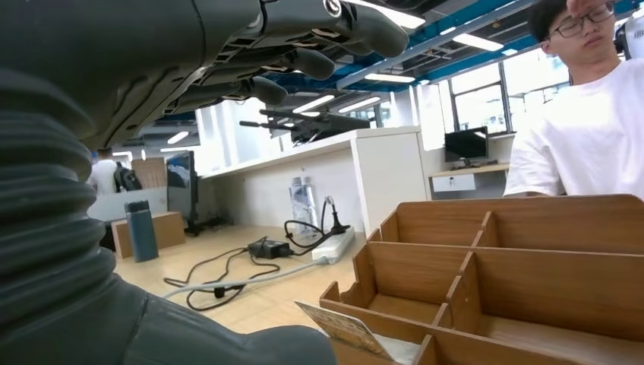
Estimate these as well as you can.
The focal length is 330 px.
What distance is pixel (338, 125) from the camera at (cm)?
69.7cm

